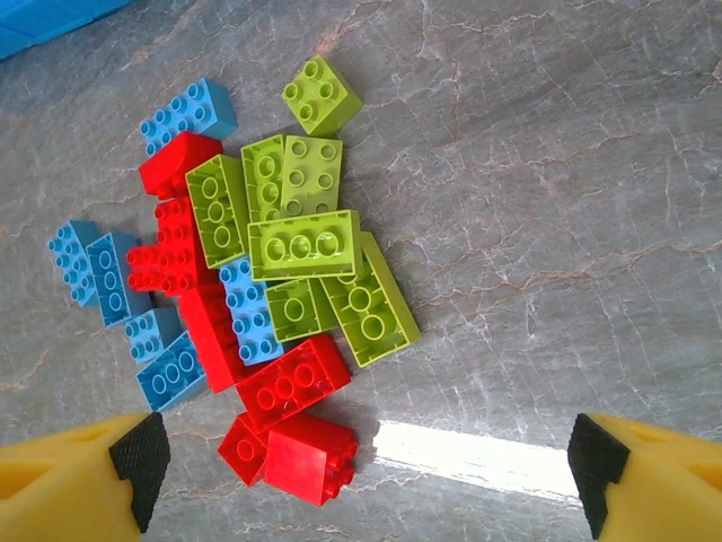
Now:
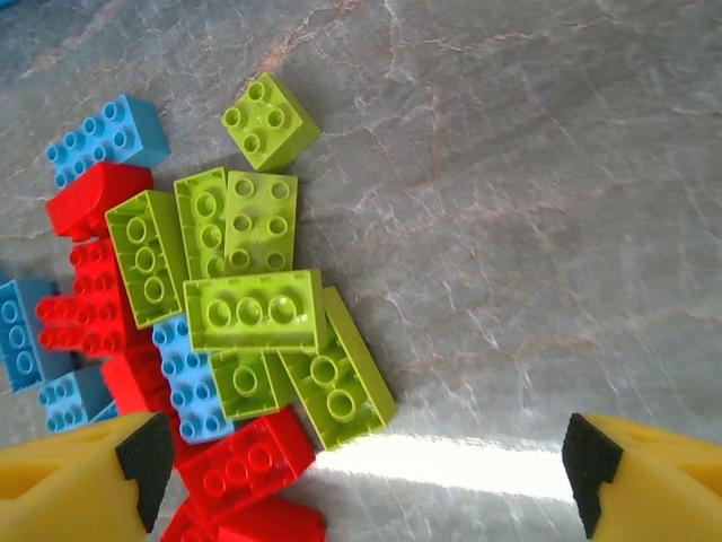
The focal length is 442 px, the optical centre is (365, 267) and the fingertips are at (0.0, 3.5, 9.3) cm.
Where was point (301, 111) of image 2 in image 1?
[347, 86]
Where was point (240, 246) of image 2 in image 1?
[294, 197]
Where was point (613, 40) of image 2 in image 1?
[610, 16]
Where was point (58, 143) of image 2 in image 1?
[149, 120]
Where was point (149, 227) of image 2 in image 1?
[220, 185]
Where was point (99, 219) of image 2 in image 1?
[181, 179]
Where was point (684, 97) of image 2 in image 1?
[670, 61]
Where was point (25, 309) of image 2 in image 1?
[117, 257]
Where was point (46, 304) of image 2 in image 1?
[134, 252]
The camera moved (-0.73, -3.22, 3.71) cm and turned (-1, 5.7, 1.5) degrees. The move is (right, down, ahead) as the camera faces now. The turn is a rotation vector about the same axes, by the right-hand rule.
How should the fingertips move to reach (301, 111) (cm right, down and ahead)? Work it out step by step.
Same point in image 1: (347, 86)
Lens distortion: small
With the camera's turn undone = (347, 86) rotated by (1, -5.7, -1.5) degrees = (297, 76)
Disparity in y = 76 − 111 = -35 px
Pixels from centre = 76 − 267 = -191 px
Depth = (focal length × move down − pixels from centre × move ahead) / disparity = (442 × (-3.22) − (-191) × 3.71) / (-35) = (-1423.24 − (-708.61)) / (-35) = -714.63 / (-35) = 20.4 cm
Right of the camera = (x − centre x) × depth / focal length = (301 − 365) × 20.4 / 442 = -3.0 cm
Down from the camera = (y − centre y) × depth / focal length = (111 − 267) × 20.4 / 442 = -7.2 cm
From the fingertips = (right, down, depth) − fingertips = (-3.0, -7.2, 20.4) − (0.0, 3.5, 9.3) = (-3.0, -10.7, 11.1) cm
Between the fingers? no
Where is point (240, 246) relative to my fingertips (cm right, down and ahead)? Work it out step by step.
Same point in image 1: (294, 197)
Lens distortion: small
With the camera's turn undone = (294, 197) rotated by (1, -5.7, -1.5) degrees = (246, 190)
Disparity in y = 190 − 246 = -56 px
Pixels from centre = 190 − 267 = -77 px
Depth = (focal length × move down − pixels from centre × move ahead) / disparity = (442 × (-3.22) − (-77) × 3.71) / (-56) = (-1423.24 − (-285.67)) / (-56) = -1137.57 / (-56) = 20.3 cm
Right of the camera = (x − centre x) × depth / focal length = (240 − 365) × 20.3 / 442 = -5.7 cm
Down from the camera = (y − centre y) × depth / focal length = (246 − 267) × 20.3 / 442 = -1.0 cm
From the fingertips = (right, down, depth) − fingertips = (-5.7, -1.0, 20.3) − (0.0, 3.5, 9.3) = (-5.7, -4.5, 11.0) cm
Between the fingers? no
